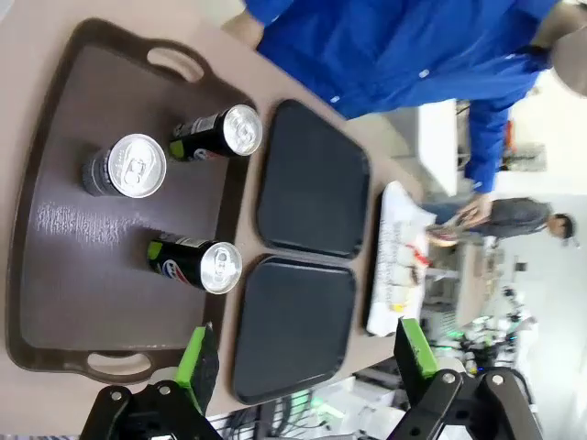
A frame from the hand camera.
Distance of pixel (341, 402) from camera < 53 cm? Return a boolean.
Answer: false
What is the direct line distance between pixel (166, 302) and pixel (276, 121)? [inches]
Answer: approx. 13.1 in
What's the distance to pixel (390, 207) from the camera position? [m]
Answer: approx. 0.827 m
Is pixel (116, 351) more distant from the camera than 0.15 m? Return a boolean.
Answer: true
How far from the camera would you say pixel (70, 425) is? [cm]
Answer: approx. 29.0 cm
